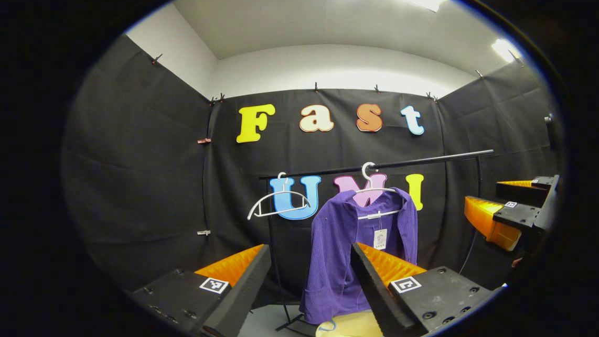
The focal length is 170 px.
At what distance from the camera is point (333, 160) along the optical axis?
42.77 inches

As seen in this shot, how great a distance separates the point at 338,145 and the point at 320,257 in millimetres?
845

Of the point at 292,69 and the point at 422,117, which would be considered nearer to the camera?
the point at 422,117

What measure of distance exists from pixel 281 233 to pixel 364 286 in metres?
1.023

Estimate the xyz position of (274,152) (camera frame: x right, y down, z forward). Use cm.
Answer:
(-16.8, -12.0, 111.3)

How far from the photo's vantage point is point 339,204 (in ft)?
1.498

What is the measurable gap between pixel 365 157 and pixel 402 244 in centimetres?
73.5

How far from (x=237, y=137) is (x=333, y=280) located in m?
1.122

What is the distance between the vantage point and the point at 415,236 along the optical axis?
0.450 metres

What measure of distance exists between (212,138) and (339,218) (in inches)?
44.00

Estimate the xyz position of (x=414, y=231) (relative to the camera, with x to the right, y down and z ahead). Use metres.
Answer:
(0.406, 0.259, 0.453)

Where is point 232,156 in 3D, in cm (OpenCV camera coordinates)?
(-47.8, -9.2, 111.8)

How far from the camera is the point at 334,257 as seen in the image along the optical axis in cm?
44.5

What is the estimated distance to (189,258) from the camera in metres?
0.731

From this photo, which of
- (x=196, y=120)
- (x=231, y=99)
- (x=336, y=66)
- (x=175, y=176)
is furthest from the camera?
(x=336, y=66)

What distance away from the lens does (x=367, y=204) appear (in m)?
0.983

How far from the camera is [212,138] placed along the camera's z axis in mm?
1133

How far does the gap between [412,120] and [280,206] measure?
1235mm

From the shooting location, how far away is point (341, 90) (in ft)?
3.867

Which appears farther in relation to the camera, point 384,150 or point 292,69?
point 292,69

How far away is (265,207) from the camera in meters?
1.052

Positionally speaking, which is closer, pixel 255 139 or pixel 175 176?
pixel 175 176

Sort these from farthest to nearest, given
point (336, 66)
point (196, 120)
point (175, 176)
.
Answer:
point (336, 66)
point (196, 120)
point (175, 176)
